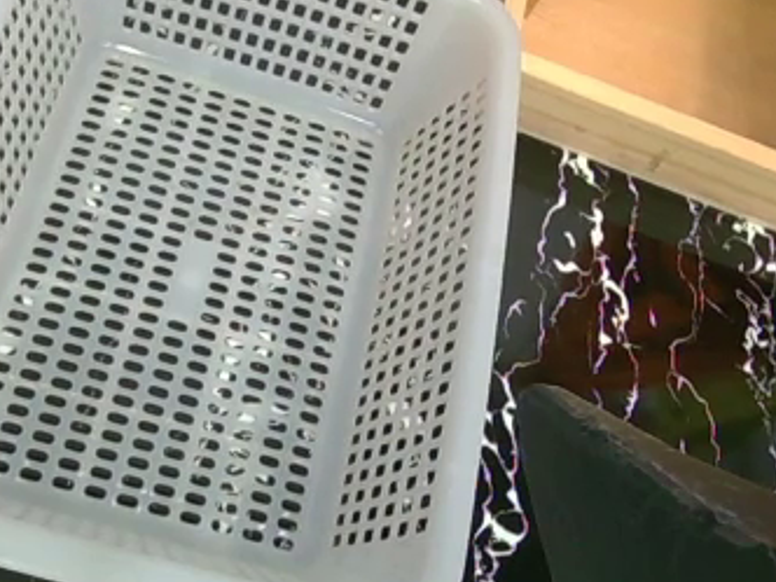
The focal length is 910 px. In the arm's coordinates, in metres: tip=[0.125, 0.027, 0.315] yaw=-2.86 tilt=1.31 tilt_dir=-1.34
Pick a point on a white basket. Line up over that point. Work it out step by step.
White basket: at (192, 199)
Going straight down, the gripper lands at: (144, 578)
Gap right in the image: about 0.020 m
Gap up in the image: about 0.221 m
Image right, in the arm's axes = (cos(yaw), sin(yaw)) = (cos(-2.86), sin(-2.86)) = (-0.961, -0.278)
Image up, in the arm's axes = (-sin(yaw), cos(yaw)) = (0.278, -0.961)
Move = gap right * image right + gap up * image up = 0.020 * (-0.961, -0.278) + 0.221 * (0.278, -0.961) = (0.042, -0.218) m
Target = tip + move = (0.125, 0.027) + (0.042, -0.218) = (0.167, -0.191) m
Distance to move = sqrt(0.042^2 + (-0.218)^2) = 0.222 m
Lined up before moving (within 0.02 m)? 0.222 >= 0.02, so no
